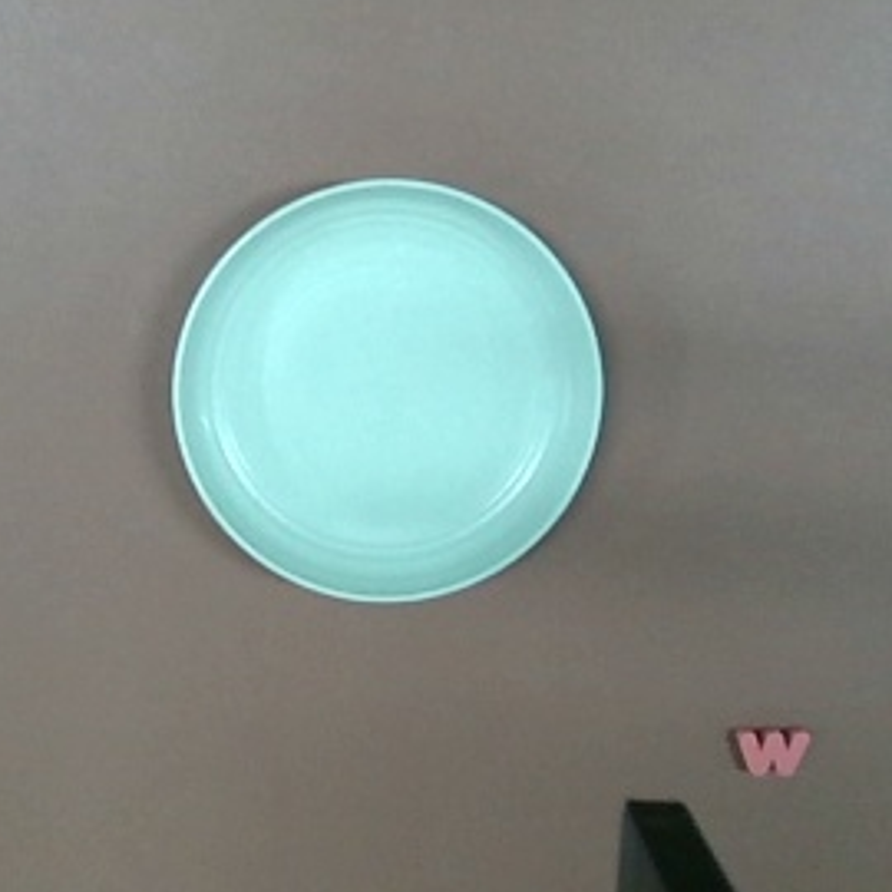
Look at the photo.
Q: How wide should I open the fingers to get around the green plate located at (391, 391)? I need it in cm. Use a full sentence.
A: The real-world width of the green plate located at (391, 391) is close to 20.2 centimeters.
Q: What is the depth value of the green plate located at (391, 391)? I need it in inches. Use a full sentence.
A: The green plate located at (391, 391) has a depth from the camera of 24.3 inches.
